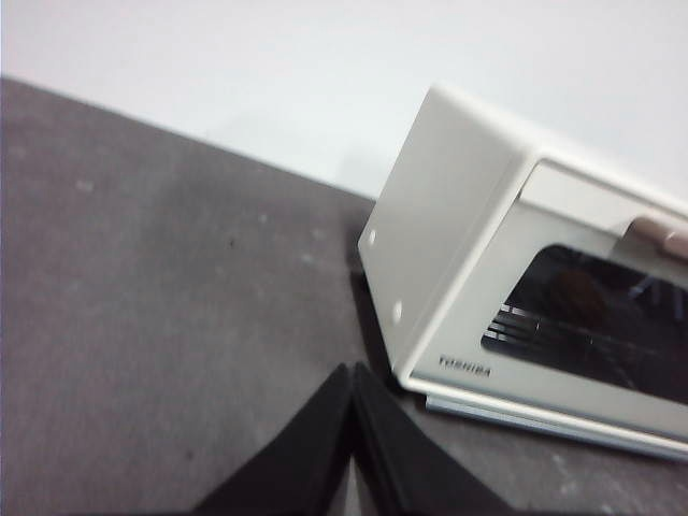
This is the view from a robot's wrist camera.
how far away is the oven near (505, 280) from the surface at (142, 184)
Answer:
38.6 cm
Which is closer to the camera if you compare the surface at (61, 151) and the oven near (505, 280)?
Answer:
The oven near (505, 280)
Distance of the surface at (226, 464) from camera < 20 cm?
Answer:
Nope
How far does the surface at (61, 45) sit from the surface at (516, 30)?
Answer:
59.6 cm
